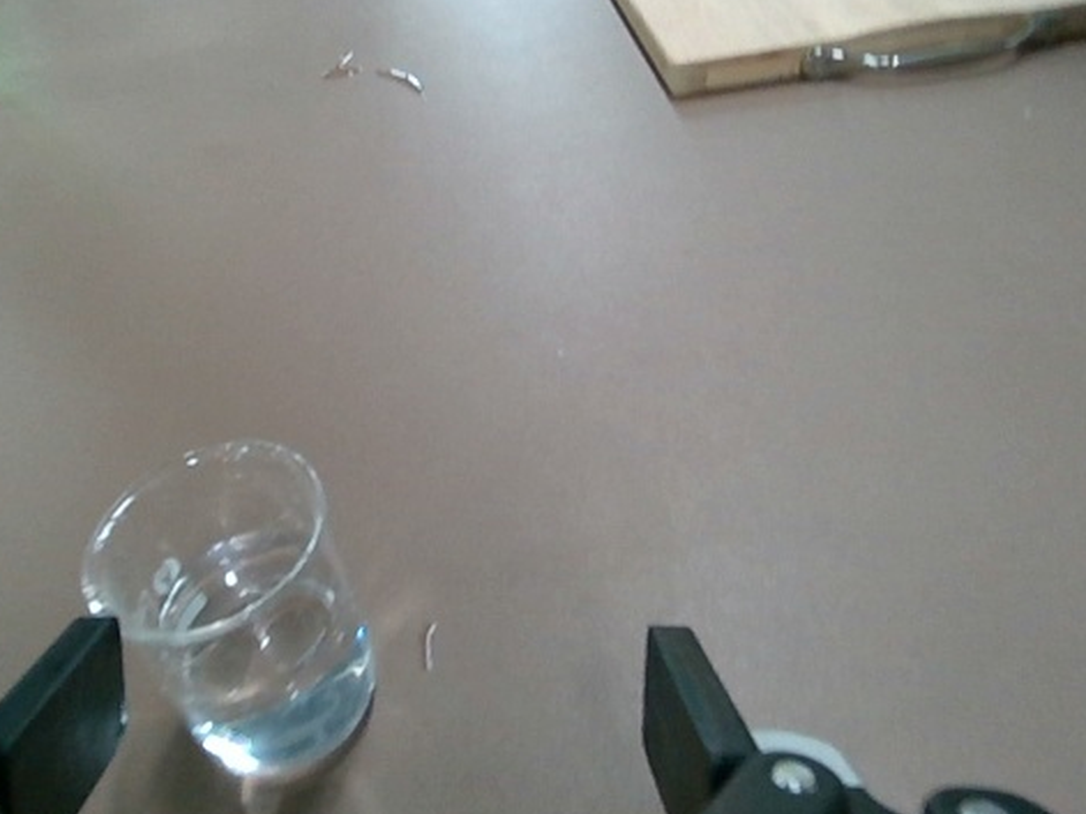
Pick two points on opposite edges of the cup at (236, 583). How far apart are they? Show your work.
True size ~ 8.0 cm
Opposite edges: (151, 477), (356, 731)
Size in pixels = sqrt((356 - 151)**2 + (731 - 477)**2) = 326 px
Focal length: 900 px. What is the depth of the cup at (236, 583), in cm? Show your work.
Depth = focal length * true size / size in pixels = 900 * 8.0 / 326 = 22.1 cm
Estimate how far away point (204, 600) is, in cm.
21.0
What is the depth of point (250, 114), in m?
0.481
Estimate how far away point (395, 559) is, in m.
0.236
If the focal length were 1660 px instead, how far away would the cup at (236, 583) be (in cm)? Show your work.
Depth = focal length * true size / size in pixels = 1660 * 8.0 / 326 = 40.7 cm
